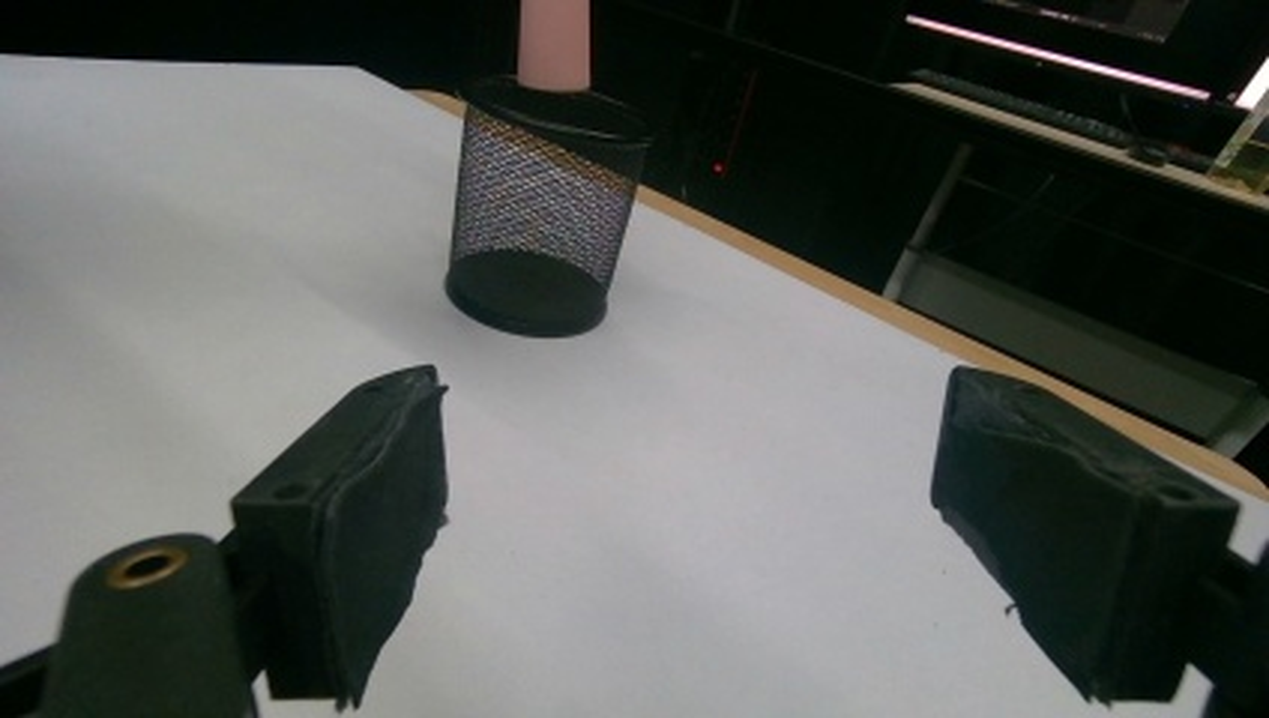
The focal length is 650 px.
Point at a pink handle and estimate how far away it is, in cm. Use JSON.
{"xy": [555, 37], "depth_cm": 23.7}
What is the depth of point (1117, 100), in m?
1.291
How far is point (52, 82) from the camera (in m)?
0.422
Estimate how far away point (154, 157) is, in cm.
36.9
